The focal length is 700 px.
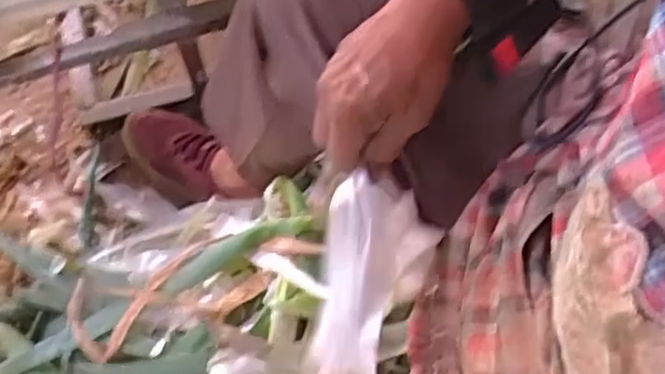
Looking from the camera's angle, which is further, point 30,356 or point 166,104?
point 166,104

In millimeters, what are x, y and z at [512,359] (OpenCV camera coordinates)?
(100, 96, 387)

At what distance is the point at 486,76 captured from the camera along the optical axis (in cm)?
45.9

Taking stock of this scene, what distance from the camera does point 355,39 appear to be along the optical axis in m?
0.443

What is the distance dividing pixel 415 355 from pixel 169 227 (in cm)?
38.3

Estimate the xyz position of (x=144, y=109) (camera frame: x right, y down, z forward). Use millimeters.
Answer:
(-227, -94, 848)

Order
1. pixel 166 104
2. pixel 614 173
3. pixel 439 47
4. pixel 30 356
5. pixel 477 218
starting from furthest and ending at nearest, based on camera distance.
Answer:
pixel 166 104
pixel 30 356
pixel 477 218
pixel 439 47
pixel 614 173

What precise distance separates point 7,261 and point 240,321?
1.055ft

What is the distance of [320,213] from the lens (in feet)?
2.050

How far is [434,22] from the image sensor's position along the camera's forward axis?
0.408 metres

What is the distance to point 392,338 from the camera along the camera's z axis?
60.1 cm

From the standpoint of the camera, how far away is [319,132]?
17.95 inches

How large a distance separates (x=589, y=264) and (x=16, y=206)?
720mm

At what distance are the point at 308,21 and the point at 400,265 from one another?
186 millimetres

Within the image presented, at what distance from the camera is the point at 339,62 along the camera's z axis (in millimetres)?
449

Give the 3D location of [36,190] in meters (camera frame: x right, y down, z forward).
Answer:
(-0.356, 0.004, 0.836)

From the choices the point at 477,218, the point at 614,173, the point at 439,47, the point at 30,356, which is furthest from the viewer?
the point at 30,356

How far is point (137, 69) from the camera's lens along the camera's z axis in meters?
0.879

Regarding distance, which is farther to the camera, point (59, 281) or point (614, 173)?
point (59, 281)

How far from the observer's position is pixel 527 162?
1.479 feet

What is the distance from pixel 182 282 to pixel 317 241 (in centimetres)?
13.6

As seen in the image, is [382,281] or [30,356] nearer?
[382,281]
